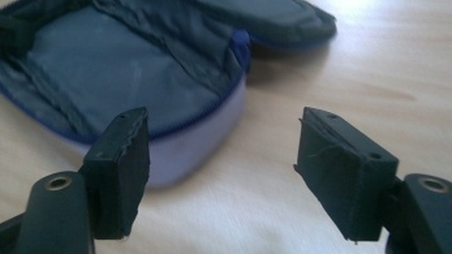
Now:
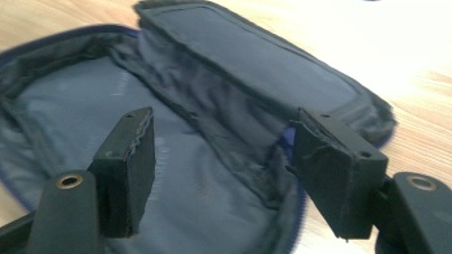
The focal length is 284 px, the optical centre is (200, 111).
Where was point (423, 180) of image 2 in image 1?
on the gripper
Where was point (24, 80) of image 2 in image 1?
moved
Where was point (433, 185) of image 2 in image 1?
on the gripper
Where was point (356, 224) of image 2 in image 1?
on the gripper
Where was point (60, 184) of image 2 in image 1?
on the gripper
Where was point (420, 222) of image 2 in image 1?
on the gripper
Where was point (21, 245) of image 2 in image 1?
on the gripper
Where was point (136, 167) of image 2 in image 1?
on the gripper
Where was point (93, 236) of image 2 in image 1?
on the gripper
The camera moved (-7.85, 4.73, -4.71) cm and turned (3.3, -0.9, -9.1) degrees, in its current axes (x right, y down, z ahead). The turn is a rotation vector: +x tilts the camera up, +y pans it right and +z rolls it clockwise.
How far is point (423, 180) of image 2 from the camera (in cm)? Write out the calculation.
Same point in image 1: it moves with the camera, so can't triangulate
Estimated depth ≈ 6.3 cm
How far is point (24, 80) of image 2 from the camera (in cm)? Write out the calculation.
Same point in image 1: it moved, so can't triangulate
Estimated depth ≈ 21.8 cm
